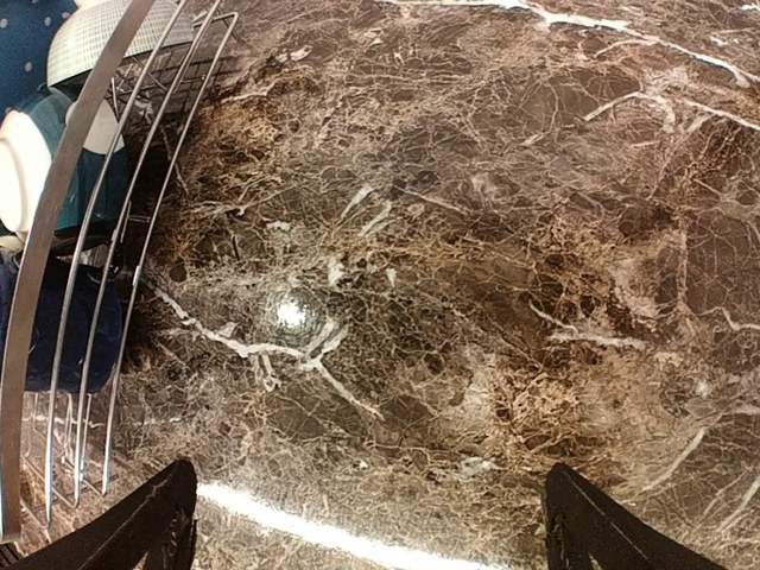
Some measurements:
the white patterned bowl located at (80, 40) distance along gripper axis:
15.2 centimeters
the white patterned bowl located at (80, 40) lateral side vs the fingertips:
Left
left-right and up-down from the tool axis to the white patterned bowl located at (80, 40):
Left 17.2 centimeters, then up 14.6 centimeters
